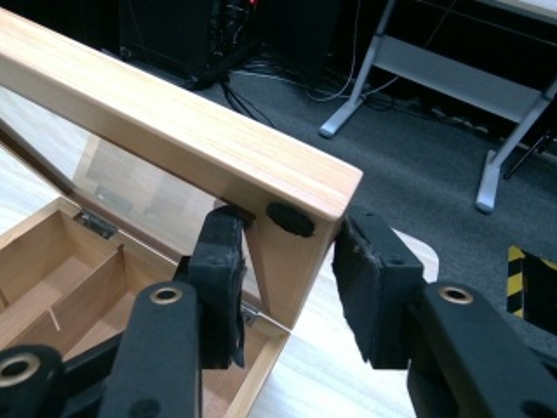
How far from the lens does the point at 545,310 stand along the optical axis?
1.314 metres

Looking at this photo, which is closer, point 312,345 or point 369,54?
point 312,345

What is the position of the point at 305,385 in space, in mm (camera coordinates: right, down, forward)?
(23, 153, 329)

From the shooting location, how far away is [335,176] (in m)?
0.087

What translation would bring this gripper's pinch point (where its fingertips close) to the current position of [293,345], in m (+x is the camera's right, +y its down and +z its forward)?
(0.011, 0.121, 0.240)

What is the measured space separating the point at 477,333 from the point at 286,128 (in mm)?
1774

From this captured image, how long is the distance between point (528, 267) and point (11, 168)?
1.632m

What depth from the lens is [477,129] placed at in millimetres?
2199

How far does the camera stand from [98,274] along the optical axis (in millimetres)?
283

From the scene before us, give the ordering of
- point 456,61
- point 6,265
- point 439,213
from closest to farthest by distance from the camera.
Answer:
point 6,265, point 439,213, point 456,61

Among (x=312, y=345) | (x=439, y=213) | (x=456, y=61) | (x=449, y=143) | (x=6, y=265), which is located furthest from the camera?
(x=449, y=143)

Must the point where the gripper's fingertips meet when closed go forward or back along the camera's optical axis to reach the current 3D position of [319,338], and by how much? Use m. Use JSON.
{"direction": "forward", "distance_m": 0.251}

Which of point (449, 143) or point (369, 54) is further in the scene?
point (449, 143)

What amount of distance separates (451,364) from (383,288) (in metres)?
0.020

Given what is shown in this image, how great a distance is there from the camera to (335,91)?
2141 mm

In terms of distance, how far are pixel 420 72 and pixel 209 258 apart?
1.963 m

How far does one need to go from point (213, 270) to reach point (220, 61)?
77.15 inches

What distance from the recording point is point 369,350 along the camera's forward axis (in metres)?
0.081

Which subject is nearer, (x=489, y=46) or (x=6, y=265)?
(x=6, y=265)

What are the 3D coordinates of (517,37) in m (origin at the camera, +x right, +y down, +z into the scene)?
(0.971, -0.698, 1.585)

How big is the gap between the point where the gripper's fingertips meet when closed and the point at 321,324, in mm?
287

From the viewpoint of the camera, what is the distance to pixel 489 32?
1.616 meters

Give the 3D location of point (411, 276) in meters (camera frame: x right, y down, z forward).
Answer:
(0.025, 0.013, 0.074)

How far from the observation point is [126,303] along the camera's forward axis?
1.096ft

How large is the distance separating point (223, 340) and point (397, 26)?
6.500 feet

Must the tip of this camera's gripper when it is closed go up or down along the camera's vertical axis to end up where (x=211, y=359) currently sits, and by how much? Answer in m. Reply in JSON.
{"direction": "down", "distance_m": 0.025}

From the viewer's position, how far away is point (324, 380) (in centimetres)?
33.6
